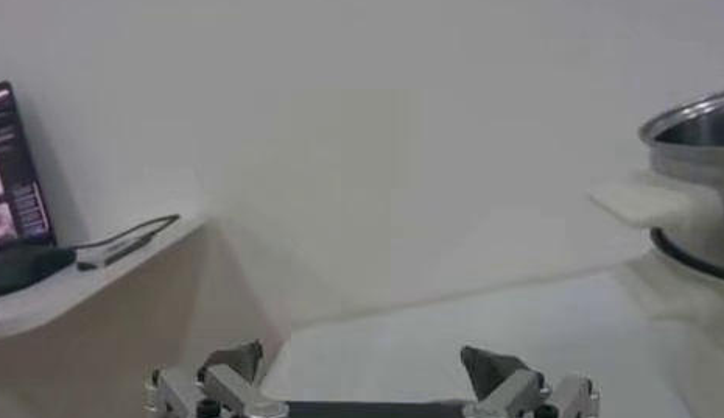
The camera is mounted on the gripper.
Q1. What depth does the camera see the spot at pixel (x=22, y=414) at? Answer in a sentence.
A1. The spot at pixel (x=22, y=414) sits about 0.886 m away.

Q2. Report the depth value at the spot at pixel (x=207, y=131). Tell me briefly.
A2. Around 0.721 m.

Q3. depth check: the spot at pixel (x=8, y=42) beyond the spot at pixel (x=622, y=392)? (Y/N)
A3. Y

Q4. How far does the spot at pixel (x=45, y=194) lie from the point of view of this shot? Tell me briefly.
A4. About 0.775 m.

